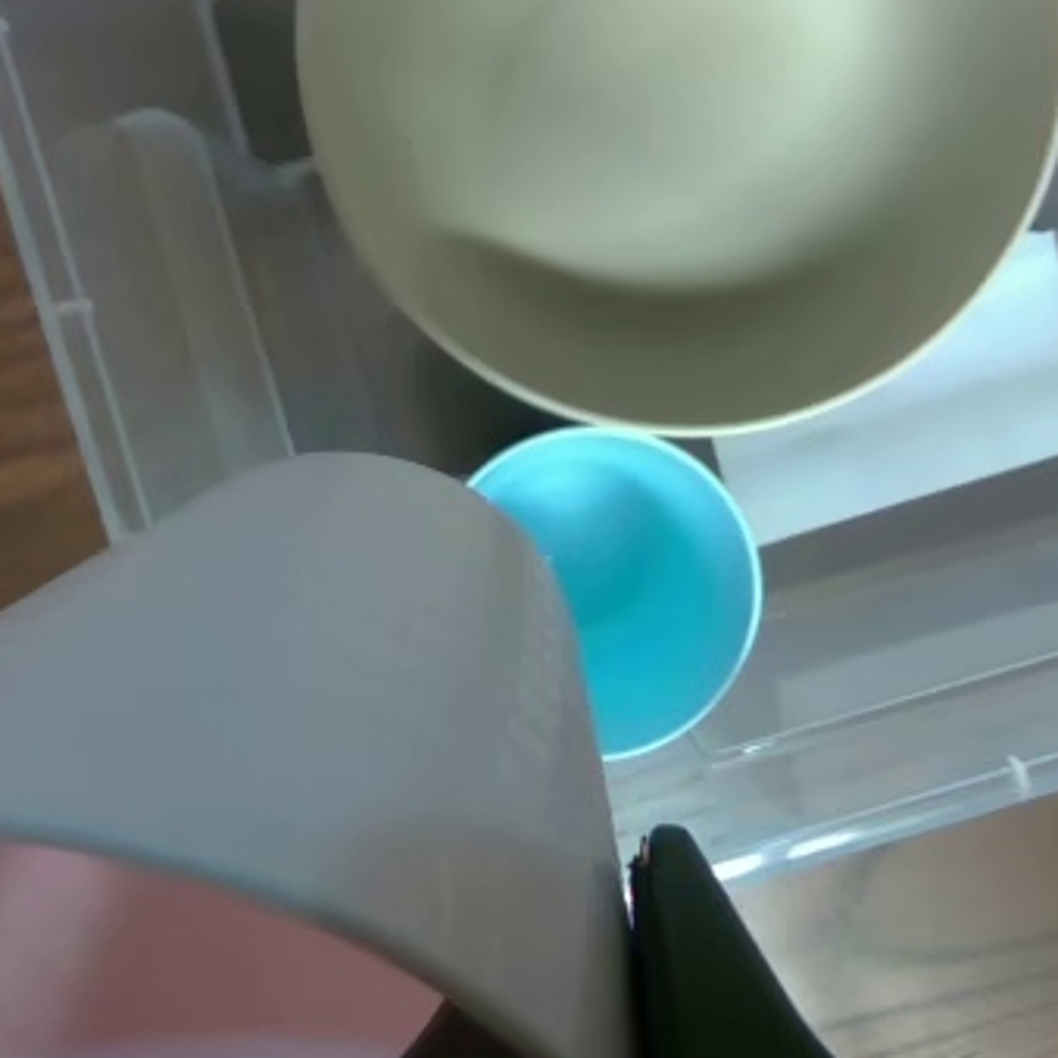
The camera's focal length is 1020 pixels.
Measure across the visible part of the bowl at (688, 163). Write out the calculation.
True size: about 15.5 cm
Opposite edges: (329, 195), (1037, 195)
Size in the image = 1037 - 329 = 708 px
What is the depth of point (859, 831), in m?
0.194
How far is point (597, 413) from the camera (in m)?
0.221
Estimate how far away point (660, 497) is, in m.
0.273
